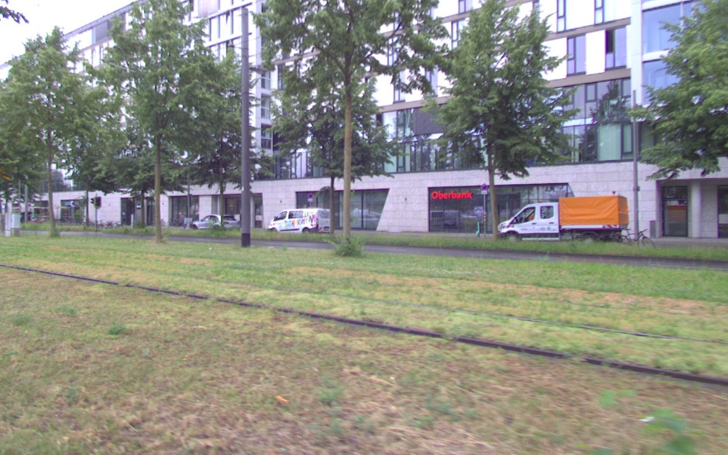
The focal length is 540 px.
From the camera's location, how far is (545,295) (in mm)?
9008

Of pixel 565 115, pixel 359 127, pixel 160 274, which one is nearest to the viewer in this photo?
pixel 160 274

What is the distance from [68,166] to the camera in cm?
4848

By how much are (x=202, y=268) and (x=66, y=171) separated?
145 ft

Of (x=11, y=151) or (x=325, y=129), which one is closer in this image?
(x=325, y=129)

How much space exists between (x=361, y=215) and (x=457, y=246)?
72.0ft

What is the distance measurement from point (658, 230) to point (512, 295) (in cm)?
3038

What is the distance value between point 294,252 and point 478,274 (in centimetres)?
783

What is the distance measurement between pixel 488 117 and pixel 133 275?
17679mm

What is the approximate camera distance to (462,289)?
9.75 m

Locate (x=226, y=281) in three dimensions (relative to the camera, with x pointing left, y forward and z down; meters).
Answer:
(2.75, 10.51, 1.04)

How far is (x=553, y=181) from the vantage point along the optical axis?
37610 mm

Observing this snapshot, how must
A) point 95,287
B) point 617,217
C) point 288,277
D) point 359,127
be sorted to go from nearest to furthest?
point 95,287, point 288,277, point 617,217, point 359,127

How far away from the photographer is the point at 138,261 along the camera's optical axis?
49.1 ft

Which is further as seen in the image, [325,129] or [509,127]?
[325,129]

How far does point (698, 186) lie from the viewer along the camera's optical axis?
3389 cm

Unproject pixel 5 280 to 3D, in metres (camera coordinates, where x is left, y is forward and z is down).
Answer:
(7.68, 10.74, 1.12)

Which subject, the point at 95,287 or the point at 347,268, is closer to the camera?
the point at 95,287

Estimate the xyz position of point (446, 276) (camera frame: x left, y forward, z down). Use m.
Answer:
(-1.66, 11.46, 0.99)

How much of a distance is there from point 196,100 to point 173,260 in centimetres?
835

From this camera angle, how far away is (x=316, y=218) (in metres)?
35.2

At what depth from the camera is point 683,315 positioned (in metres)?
7.74

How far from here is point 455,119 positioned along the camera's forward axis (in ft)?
90.2
